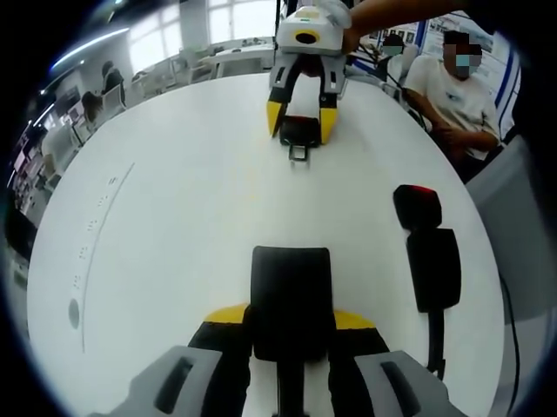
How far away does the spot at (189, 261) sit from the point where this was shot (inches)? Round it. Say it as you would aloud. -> six inches
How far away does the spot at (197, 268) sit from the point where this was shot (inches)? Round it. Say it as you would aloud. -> six inches
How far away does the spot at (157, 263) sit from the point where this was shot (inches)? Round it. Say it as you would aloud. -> six inches
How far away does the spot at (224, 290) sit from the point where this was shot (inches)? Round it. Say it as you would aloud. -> five inches
